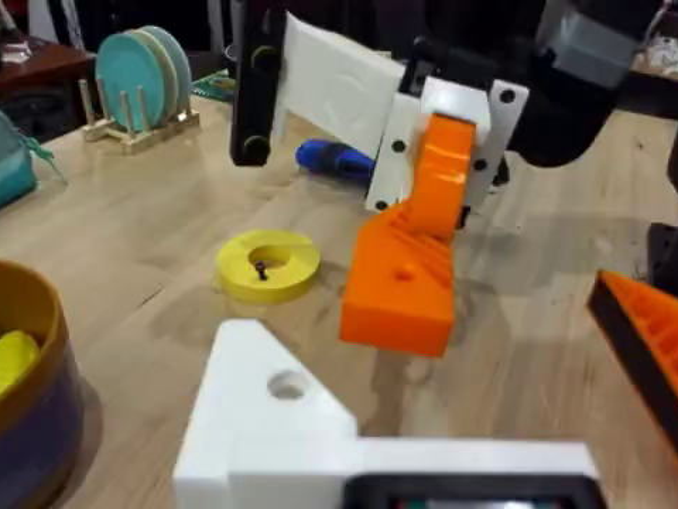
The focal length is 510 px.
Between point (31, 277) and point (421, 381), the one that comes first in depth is point (31, 277).
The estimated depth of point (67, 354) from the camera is 11 inches.
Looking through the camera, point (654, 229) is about 20 inches away.
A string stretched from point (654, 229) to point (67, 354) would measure 20 inches.
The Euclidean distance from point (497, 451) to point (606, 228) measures 20 inches.
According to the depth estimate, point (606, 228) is 21 inches from the camera.
